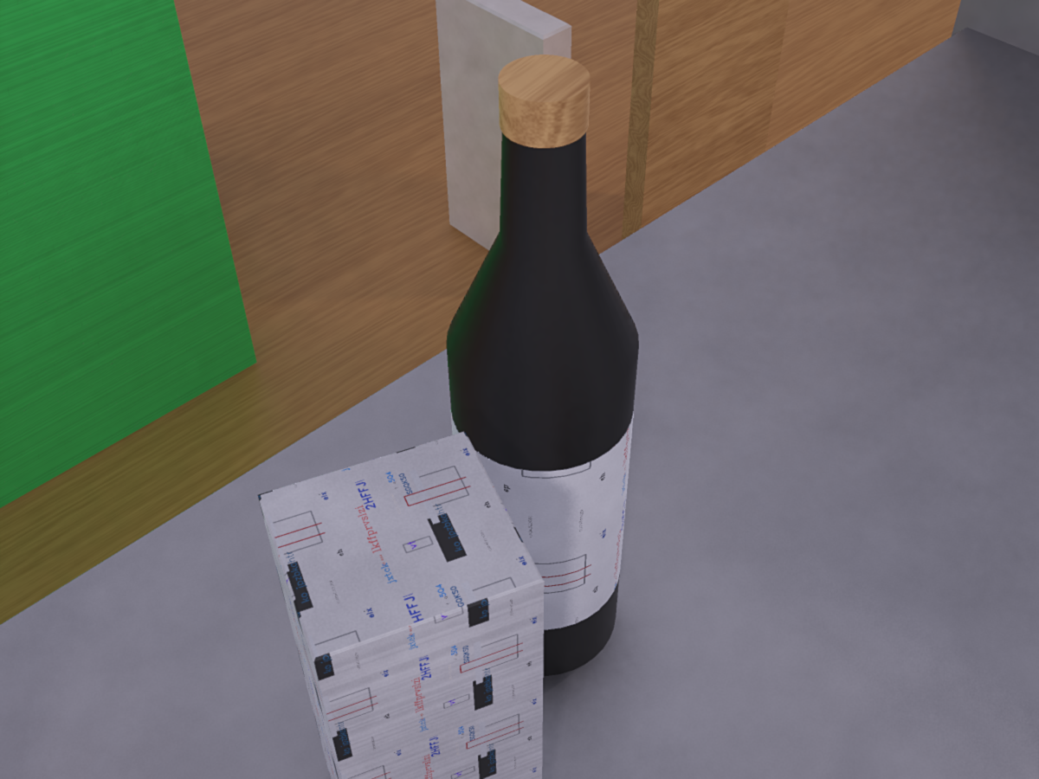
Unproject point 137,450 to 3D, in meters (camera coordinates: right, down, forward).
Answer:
(-0.594, 0.095, 1.828)

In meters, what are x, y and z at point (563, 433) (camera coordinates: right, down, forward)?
(0.017, 0.017, 0.448)

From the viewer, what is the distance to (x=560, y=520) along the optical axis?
485 millimetres

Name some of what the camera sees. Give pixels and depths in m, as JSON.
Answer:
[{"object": "bottle", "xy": [551, 362], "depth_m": 0.431}]

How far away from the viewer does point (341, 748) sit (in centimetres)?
38.8

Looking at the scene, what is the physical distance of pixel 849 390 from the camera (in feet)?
2.31

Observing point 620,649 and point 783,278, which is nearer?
point 620,649

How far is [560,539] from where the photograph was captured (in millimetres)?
494

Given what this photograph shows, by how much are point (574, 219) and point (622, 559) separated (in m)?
0.26

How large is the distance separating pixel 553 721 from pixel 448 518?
0.20 m

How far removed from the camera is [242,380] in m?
1.94

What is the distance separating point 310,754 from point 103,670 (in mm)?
116

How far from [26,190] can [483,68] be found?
74.7 cm

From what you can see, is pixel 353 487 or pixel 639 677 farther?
pixel 639 677

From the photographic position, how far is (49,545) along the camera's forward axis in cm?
169.8

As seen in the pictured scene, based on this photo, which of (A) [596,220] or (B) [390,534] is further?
(A) [596,220]

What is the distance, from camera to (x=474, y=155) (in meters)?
2.05

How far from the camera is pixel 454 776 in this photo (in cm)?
43.1
